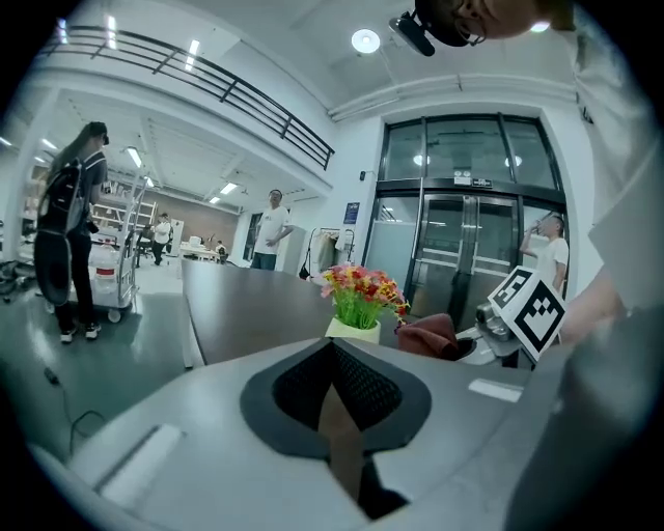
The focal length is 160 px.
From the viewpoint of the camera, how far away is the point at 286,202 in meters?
4.231

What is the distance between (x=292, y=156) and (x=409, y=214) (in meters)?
2.375

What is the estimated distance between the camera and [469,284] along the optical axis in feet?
6.282

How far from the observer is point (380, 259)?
9.388ft

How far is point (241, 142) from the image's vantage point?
5.893 feet

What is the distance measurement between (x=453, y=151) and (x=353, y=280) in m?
3.648

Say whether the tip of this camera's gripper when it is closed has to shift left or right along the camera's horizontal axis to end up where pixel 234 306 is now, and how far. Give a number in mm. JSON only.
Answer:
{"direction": "left", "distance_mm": 285}

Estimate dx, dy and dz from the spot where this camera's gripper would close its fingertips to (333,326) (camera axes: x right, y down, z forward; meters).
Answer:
(-0.005, 0.068, 0.178)

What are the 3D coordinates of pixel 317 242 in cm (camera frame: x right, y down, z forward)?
(-25.4, -38.0, 283.4)

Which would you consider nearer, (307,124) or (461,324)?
(461,324)

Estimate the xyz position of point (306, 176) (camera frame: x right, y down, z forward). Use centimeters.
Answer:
(-49.9, -170.3, 284.6)

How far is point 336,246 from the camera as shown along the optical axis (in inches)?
106.79

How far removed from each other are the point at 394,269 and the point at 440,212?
127.5 cm

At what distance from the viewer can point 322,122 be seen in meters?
2.979

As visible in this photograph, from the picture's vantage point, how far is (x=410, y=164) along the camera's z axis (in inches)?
105.42

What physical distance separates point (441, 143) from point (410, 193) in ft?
4.395

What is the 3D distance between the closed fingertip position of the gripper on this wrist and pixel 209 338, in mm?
274

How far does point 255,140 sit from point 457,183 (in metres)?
3.298

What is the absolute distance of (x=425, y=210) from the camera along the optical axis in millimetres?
2430

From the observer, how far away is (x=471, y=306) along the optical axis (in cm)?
185.2

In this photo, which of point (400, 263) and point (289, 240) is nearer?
point (400, 263)

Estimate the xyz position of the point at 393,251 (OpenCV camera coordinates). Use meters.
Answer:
(1.122, -0.208, 2.730)

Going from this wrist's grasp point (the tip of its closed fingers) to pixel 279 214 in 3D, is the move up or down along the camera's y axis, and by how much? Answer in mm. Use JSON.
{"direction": "up", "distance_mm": 750}

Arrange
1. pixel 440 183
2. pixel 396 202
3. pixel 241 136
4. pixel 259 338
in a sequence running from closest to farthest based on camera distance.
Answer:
1. pixel 259 338
2. pixel 241 136
3. pixel 440 183
4. pixel 396 202

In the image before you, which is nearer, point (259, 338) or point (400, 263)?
point (259, 338)

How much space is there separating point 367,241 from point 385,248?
373mm

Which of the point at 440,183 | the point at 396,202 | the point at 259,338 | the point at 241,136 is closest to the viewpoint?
the point at 259,338
